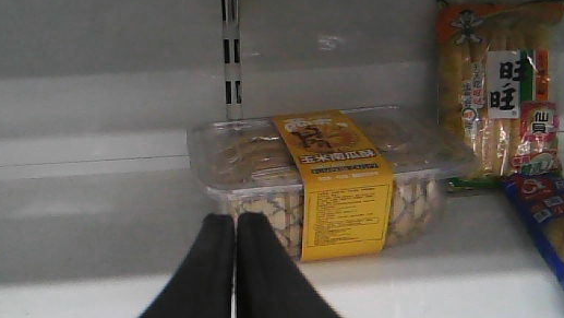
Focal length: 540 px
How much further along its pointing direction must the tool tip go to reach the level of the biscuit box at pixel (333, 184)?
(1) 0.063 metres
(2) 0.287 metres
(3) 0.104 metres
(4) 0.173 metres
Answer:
(2) 0.287 metres
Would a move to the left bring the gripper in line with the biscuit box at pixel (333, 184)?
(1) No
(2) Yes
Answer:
(1) No
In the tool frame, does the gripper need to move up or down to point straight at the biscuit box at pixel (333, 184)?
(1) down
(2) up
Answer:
(1) down
